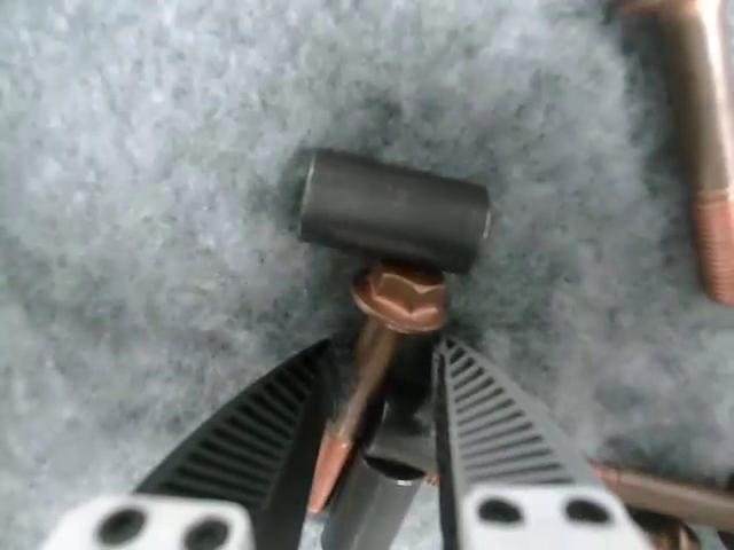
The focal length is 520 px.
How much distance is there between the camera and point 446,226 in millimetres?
102

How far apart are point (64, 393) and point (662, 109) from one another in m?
0.154

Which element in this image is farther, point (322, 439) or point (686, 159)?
point (322, 439)

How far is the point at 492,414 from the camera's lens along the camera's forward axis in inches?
3.67

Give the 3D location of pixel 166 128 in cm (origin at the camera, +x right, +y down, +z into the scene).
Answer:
(-4.1, -3.0, 10.7)

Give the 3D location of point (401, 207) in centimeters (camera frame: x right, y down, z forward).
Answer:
(0.7, -1.4, 10.2)

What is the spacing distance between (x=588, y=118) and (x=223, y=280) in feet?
0.280

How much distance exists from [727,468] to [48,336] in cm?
17.8

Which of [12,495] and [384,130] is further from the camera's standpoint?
[12,495]

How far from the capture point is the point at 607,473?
0.438 ft

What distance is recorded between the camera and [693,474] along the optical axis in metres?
0.139

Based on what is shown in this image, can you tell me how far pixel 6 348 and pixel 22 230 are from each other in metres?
0.033

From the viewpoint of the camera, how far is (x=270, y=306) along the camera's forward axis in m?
0.122

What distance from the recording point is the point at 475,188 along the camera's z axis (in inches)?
4.07

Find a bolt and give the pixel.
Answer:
(396,298)

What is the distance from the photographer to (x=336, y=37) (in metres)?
0.098

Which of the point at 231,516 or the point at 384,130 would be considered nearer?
the point at 231,516

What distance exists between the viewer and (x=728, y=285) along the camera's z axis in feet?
0.366
